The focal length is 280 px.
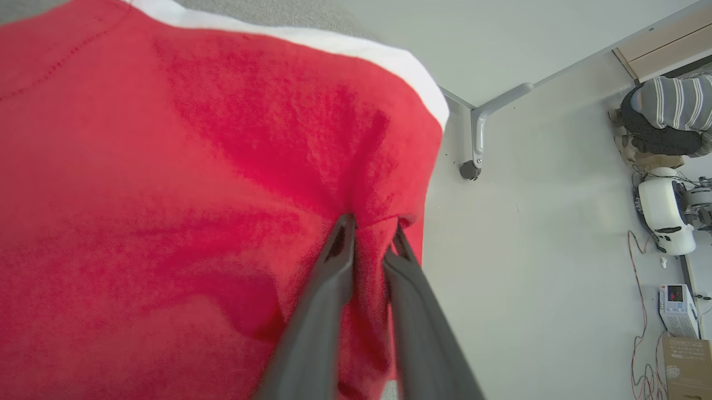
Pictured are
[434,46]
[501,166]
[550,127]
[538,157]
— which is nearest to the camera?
[434,46]

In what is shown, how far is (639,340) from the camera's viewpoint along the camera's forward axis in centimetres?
153.0

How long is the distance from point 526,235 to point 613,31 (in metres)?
0.692

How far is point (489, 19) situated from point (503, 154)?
608mm

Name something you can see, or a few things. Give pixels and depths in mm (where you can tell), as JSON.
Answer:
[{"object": "table leg", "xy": [474, 136], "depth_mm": 863}, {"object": "garment", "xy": [162, 192]}]

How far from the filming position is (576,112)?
66.29 inches

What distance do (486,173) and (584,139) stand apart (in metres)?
1.194

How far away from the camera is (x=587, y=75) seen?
2021 millimetres

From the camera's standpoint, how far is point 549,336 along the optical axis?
0.988 metres

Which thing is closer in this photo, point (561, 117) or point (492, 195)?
point (492, 195)

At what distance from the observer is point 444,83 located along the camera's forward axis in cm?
76.2

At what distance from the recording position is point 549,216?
46.40 inches

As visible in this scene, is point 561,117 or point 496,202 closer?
point 496,202

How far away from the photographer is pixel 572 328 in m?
1.098

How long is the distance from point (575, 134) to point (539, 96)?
1.375 ft

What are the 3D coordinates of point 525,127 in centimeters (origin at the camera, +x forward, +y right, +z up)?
(123.0, 75.9, 32.5)

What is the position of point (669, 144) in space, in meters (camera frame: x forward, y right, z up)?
(1.867, 2.222, 0.396)

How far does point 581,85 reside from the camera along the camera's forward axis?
1.872m
